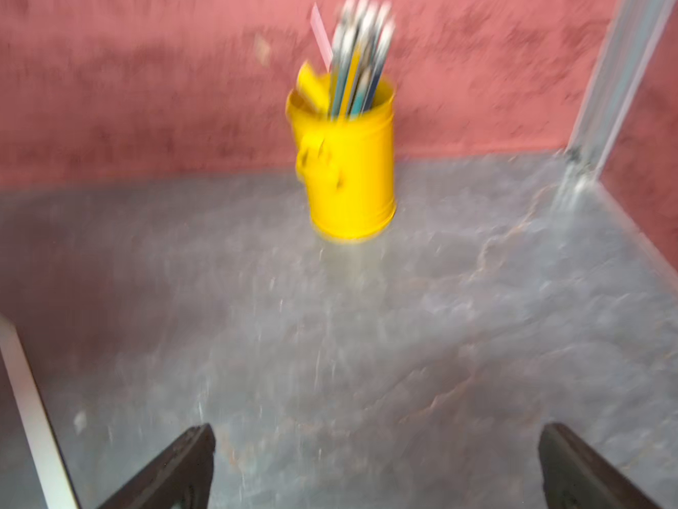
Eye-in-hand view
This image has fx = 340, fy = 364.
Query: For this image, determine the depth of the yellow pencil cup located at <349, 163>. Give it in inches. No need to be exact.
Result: Roughly 11 in
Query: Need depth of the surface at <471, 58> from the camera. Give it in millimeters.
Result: Roughly 380 mm
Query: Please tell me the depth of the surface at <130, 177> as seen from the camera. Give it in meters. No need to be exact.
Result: Roughly 0.51 m
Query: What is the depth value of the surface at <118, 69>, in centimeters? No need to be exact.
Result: Roughly 41 cm
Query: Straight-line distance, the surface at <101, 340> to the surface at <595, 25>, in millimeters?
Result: Roughly 563 mm
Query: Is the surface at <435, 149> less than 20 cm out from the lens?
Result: No
